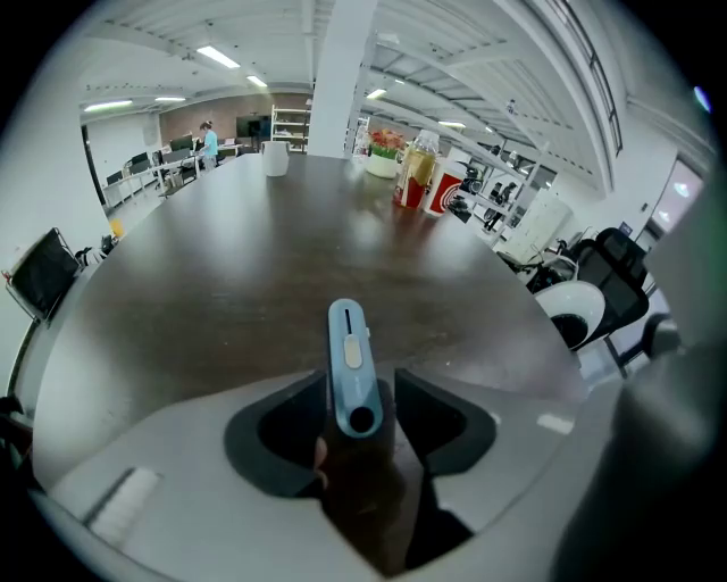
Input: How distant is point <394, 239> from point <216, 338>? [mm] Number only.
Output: 258
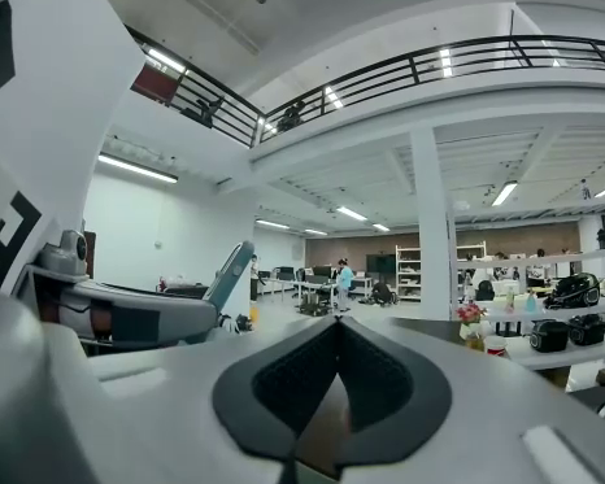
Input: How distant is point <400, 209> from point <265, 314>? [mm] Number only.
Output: 4361
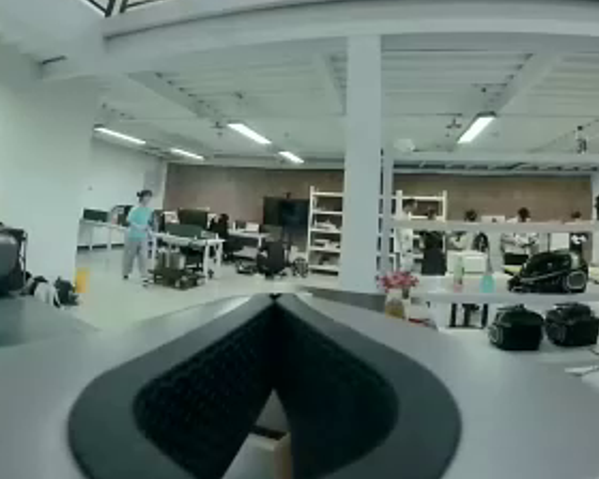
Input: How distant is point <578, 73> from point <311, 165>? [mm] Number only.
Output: 4258
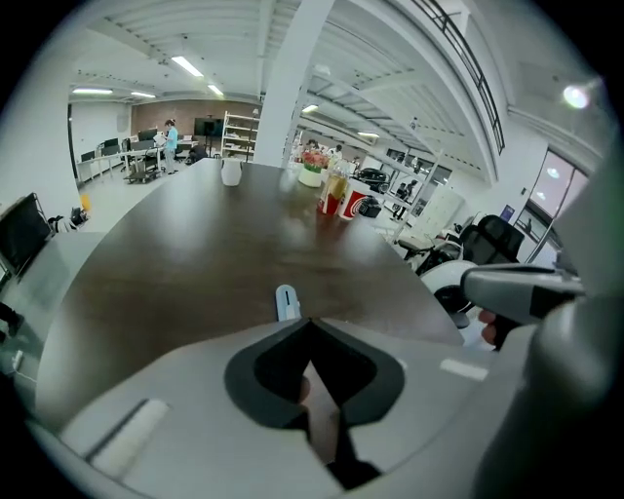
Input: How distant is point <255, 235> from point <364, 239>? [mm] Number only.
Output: 320
